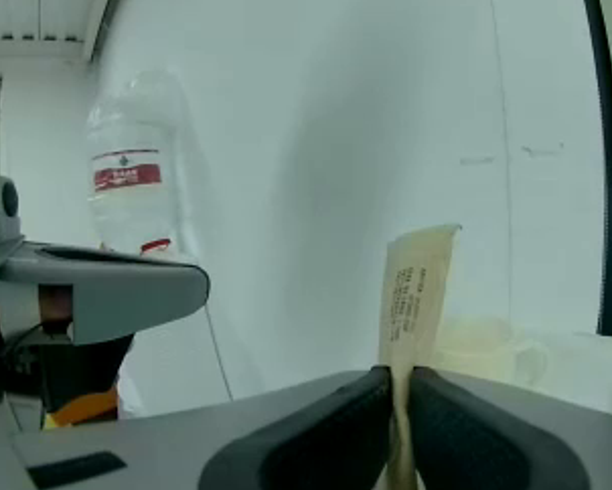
**Question:** What's the camera's distance to the surface at (556, 296), in m? Return JSON.
**Answer:** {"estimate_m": 0.235}

**Question:** Given the surface at (254, 41) and the surface at (513, 270), return the one closer to the camera. Return JSON.
**Answer:** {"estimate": "surface at (513, 270)"}

**Question:** By how much does the camera's distance to the surface at (296, 116) exceed its distance to the surface at (544, 169), in m? Return JSON.
**Answer:** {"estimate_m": 0.266}

**Question:** How far off is the surface at (578, 367) from whoever took this picture, in m? Return JSON.
**Answer:** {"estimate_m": 0.210}

**Question:** Not the pixel distance, the real one: how far is the surface at (254, 41) from the surface at (513, 270), in m? Return JSON.
**Answer:** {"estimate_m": 0.618}

**Question:** camera to the surface at (495, 65) distance pls
(in m) Return JSON.
**Answer:** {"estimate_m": 0.238}

